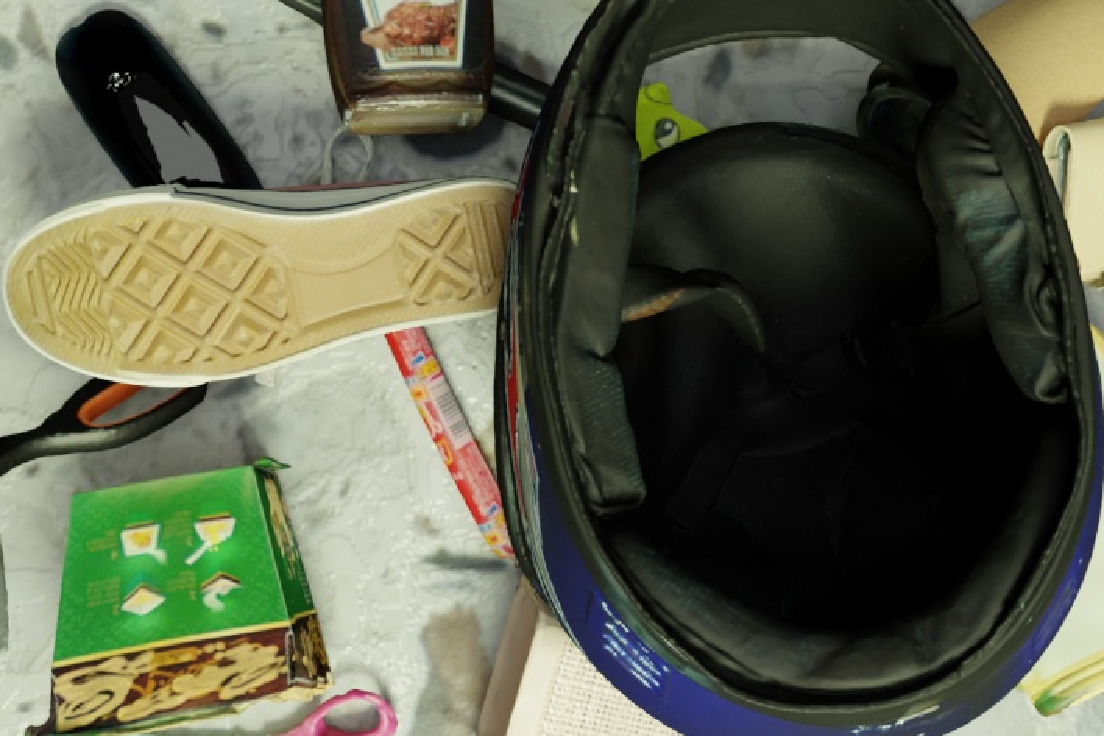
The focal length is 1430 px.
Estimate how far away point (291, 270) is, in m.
0.62
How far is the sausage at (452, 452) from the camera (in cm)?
69.8
